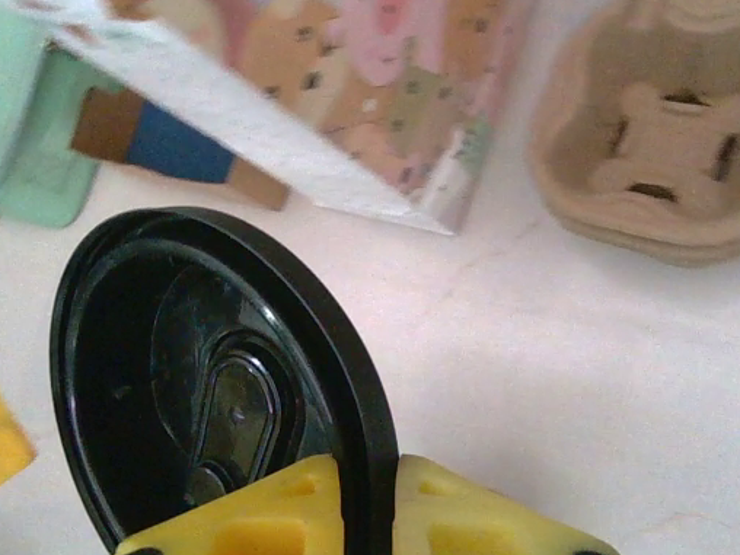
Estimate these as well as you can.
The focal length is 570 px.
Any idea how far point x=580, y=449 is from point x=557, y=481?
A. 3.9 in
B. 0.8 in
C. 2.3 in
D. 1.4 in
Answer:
B. 0.8 in
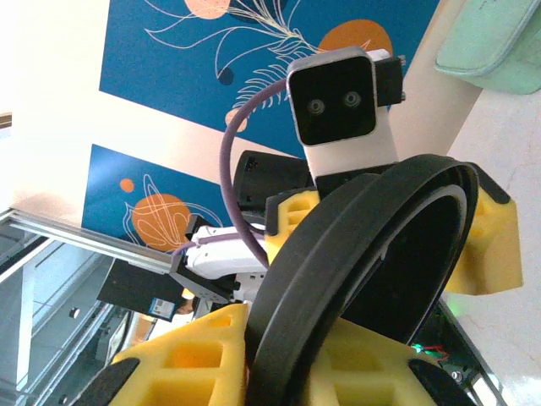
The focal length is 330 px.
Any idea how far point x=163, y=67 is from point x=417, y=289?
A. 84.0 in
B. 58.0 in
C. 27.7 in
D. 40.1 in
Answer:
C. 27.7 in
